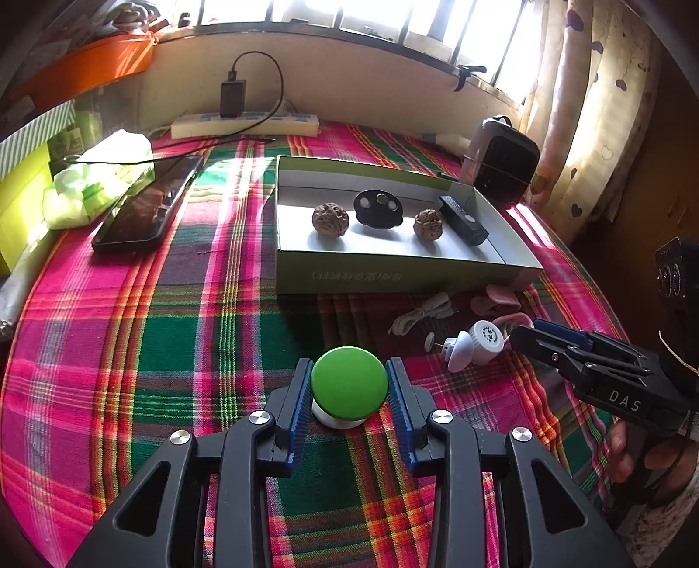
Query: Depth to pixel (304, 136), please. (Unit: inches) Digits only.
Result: 15.0
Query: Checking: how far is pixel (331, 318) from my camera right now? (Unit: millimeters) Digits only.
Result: 166
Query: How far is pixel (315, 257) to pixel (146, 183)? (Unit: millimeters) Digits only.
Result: 249
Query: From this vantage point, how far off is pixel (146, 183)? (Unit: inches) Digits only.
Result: 8.7
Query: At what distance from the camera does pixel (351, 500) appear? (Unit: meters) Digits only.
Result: 0.101
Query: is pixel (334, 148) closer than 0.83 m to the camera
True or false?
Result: True
